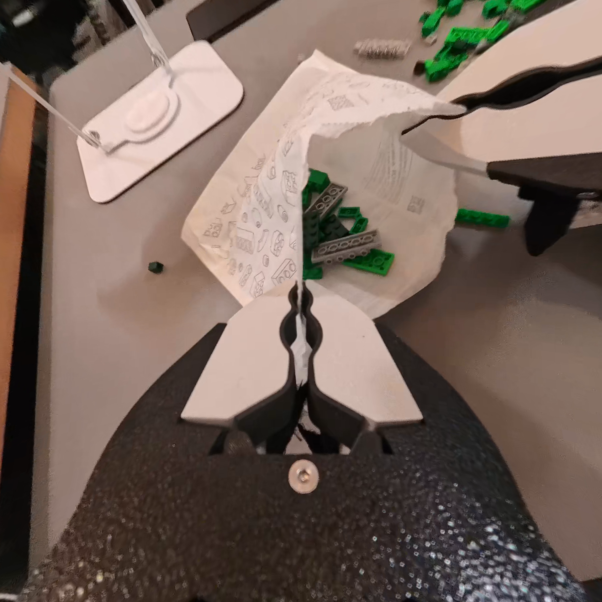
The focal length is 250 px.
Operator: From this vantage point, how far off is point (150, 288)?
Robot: 24.6 cm from the camera.
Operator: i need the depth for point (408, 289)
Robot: Point (408, 289) sits about 17.1 cm away.
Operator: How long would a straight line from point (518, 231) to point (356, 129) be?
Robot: Estimated: 13.4 cm.
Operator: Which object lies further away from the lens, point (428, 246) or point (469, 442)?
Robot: Point (428, 246) is the more distant one.
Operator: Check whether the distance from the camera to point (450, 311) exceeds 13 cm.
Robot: yes
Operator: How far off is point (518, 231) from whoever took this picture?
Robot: That's 17.0 cm.
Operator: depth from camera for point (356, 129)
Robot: About 12.3 cm.
